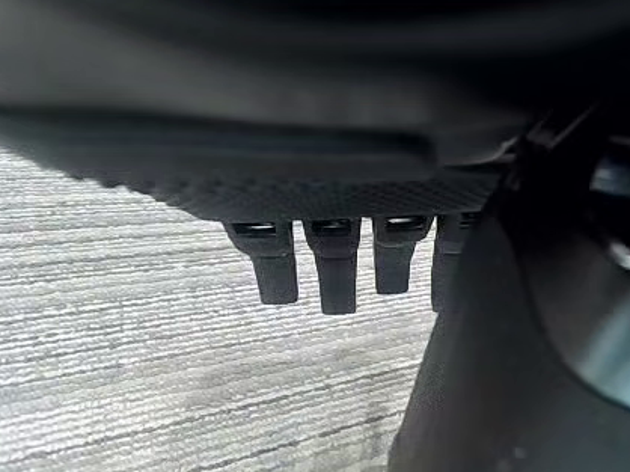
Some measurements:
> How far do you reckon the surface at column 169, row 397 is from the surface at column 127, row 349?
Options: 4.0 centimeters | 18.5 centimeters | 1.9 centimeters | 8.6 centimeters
4.0 centimeters
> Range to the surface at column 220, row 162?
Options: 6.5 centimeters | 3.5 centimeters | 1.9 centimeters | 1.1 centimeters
6.5 centimeters
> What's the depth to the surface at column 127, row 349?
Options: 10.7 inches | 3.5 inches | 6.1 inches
10.7 inches
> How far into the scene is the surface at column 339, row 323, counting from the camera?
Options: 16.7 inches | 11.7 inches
11.7 inches
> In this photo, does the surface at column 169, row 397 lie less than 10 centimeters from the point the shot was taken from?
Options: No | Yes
No
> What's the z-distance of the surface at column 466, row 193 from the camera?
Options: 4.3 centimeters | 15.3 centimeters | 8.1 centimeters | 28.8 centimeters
8.1 centimeters
